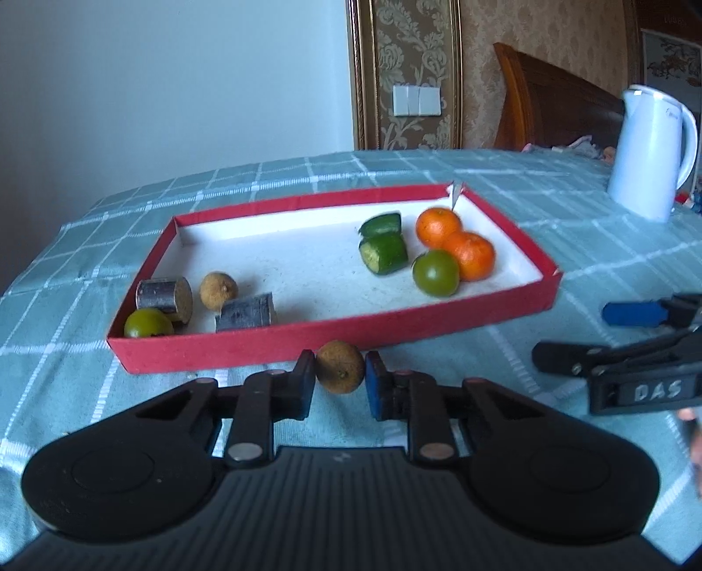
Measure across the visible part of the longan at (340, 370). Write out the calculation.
Physical span ≈ 2.5 cm
Opposite edges: (340, 341), (340, 394)
Apparent span = 394 - 341 = 53 px
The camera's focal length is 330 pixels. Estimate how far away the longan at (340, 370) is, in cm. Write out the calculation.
Distance = focal length × physical span / apparent span = 330 × 2.5 / 53 = 15.6 cm
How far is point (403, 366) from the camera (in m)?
0.188
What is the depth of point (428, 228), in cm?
27.9
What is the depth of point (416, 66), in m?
0.791
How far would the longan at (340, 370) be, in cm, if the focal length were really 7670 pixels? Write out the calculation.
Distance = focal length × physical span / apparent span = 7670 × 2.5 / 53 = 361.8 cm
